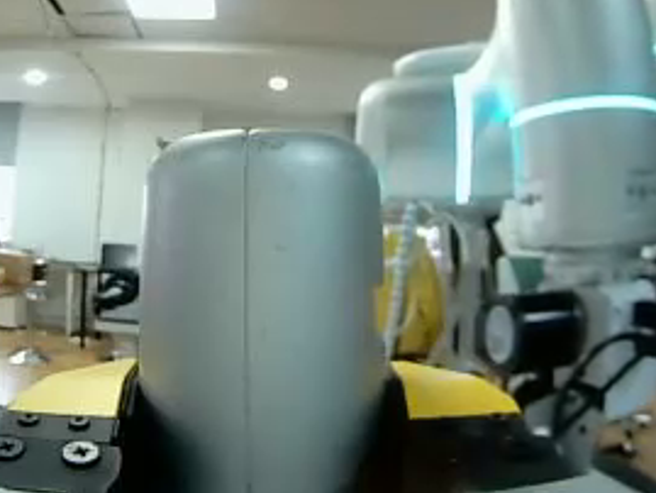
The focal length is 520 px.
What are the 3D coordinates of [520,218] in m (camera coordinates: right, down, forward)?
(0.109, -0.012, 0.279)

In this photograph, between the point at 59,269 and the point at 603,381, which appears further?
the point at 59,269

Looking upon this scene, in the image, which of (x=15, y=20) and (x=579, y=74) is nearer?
(x=579, y=74)

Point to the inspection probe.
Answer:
[262, 374]

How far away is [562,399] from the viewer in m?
0.248

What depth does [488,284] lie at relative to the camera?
230.9 centimetres

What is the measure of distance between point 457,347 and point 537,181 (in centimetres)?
217.1

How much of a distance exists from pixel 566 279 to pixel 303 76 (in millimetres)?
4484

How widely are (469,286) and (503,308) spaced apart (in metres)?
2.111

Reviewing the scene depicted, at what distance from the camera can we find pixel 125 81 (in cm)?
435.4

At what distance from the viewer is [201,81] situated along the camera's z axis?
175.61 inches

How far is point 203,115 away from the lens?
4.802 metres

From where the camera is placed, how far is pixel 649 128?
9.39 inches

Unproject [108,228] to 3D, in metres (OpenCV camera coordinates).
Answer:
(-2.054, -0.121, 4.571)

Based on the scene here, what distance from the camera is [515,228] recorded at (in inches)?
11.35

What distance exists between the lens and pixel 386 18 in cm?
346.6

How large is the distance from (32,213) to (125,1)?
245.3 centimetres
